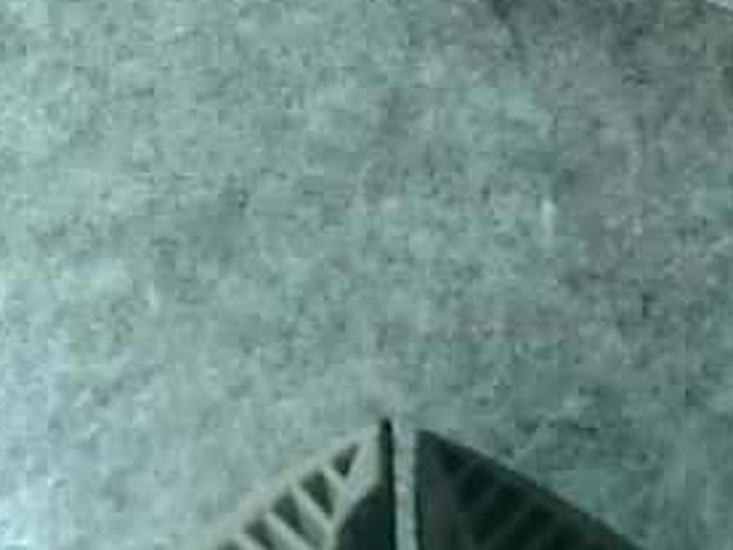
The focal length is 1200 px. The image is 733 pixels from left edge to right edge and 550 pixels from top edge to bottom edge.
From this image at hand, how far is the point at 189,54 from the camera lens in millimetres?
179

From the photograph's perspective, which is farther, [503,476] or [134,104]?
[134,104]

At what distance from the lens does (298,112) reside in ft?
0.571

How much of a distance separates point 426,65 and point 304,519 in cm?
7.9

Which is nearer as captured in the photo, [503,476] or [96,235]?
[503,476]

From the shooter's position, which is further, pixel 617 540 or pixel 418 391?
pixel 418 391

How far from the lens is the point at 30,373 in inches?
6.66

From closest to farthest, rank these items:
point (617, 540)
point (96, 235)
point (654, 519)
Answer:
point (617, 540), point (654, 519), point (96, 235)

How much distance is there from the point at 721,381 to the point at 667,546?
22 millimetres

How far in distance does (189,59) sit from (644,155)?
67 millimetres

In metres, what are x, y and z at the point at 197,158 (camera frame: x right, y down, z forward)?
(-0.024, -0.017, 0.174)

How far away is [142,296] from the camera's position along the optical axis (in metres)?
0.170

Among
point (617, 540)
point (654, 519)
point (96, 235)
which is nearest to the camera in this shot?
point (617, 540)

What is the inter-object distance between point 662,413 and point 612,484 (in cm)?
1.2

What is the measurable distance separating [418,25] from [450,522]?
0.085 meters

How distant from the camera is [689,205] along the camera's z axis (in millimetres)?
161

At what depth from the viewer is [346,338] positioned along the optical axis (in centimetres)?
16.4

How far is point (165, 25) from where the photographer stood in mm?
181

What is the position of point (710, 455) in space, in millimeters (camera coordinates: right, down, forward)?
(44, 23, 152)

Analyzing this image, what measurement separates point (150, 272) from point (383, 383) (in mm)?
37

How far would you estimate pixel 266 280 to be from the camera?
0.168m

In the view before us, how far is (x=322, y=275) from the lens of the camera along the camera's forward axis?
0.167m

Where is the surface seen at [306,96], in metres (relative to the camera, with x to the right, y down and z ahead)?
(-0.009, -0.026, 0.174)
